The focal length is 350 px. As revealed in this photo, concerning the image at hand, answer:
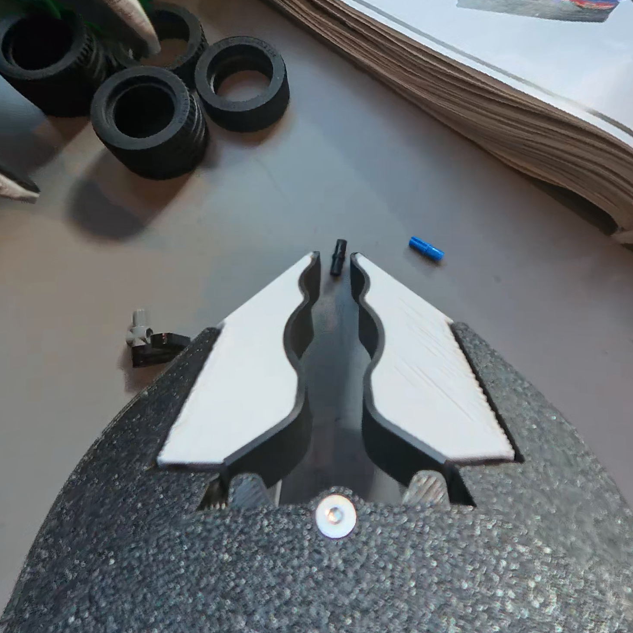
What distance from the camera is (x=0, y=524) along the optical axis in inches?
5.78

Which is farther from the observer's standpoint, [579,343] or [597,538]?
[579,343]

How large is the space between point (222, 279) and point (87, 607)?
0.397 feet

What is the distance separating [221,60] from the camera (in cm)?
16.0

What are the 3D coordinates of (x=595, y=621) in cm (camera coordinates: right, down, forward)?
(3.4, 3.6, 4.3)

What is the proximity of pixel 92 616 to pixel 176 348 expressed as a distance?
10.1 cm

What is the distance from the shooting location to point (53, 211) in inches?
6.52

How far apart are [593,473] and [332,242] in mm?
120

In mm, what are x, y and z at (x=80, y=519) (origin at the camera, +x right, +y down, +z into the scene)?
(-36, 31, 60)

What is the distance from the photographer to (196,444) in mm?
69

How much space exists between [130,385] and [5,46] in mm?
160

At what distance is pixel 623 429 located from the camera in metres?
0.135

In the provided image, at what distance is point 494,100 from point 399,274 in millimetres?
80

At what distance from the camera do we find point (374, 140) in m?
0.161

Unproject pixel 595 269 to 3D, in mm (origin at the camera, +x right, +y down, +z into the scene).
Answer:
(123, -22, 145)

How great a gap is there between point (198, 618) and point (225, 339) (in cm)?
5.7

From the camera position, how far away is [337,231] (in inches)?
6.12

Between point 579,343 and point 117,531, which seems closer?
point 117,531

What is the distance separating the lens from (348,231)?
0.155 meters

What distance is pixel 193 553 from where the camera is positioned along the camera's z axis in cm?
5.1
